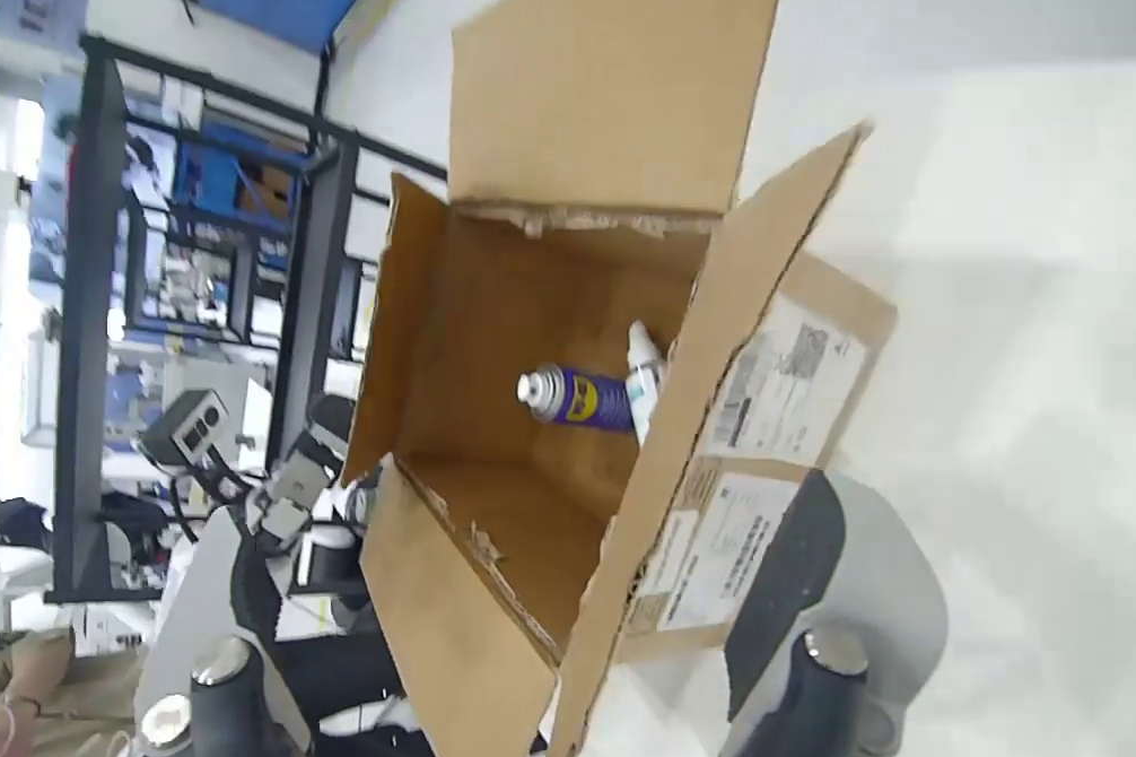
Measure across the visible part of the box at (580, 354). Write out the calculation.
Physical size: about 36.6 cm
Endpoints: (361, 394), (881, 301)
Size in pixels = sqrt((881 - 361)^2 + (394 - 301)^2) = 528 px
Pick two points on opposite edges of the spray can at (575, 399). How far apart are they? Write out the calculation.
Physical size: about 4.2 cm
Endpoints: (572, 424), (580, 370)
Size in pixels = sqrt((580 - 572)^2 + (424 - 370)^2) = 55 px
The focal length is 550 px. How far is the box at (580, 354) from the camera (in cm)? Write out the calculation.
Distance from the camera = focal length * physical size / size in pixels = 550 * 36.6 / 528 = 38.1 cm
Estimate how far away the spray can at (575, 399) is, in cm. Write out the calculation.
Distance from the camera = focal length * physical size / size in pixels = 550 * 4.2 / 55 = 42.0 cm
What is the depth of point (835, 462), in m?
0.337
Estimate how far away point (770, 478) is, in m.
0.320
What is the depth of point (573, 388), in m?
0.418
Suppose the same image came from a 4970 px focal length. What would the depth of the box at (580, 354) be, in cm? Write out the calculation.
Distance from the camera = focal length * physical size / size in pixels = 4970 * 36.6 / 528 = 344.5 cm
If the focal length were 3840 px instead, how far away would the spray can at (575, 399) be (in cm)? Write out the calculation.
Distance from the camera = focal length * physical size / size in pixels = 3840 * 4.2 / 55 = 293.2 cm
